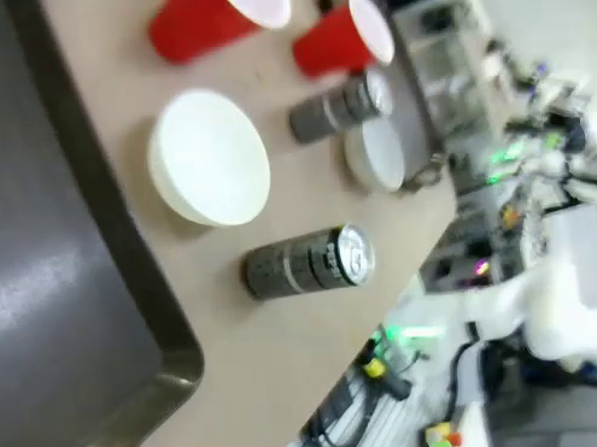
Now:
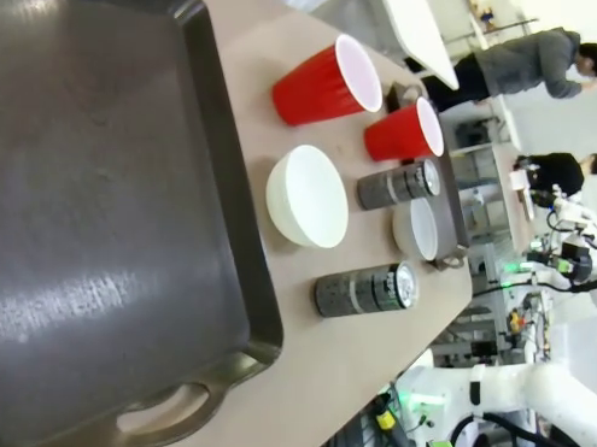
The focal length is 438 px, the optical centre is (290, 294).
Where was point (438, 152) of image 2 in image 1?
[386, 58]
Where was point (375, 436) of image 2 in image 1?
[365, 385]
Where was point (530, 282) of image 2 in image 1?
[519, 172]
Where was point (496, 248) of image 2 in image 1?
[478, 140]
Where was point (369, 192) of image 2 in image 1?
[304, 122]
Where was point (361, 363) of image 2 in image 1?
[323, 335]
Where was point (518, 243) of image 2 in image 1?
[500, 132]
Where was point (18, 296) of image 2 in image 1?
out of view
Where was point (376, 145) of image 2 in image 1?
[309, 59]
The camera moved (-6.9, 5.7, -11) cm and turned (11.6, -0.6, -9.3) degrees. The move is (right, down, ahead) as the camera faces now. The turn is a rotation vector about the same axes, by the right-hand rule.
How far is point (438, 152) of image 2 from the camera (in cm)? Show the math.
Match in image 1: (386, 58)
Lens distortion: too large to triangulate
Estimated depth: about 64.8 cm
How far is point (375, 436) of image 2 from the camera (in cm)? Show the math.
Match in image 1: (365, 385)
Lens distortion: too large to triangulate
Estimated depth: about 88.2 cm
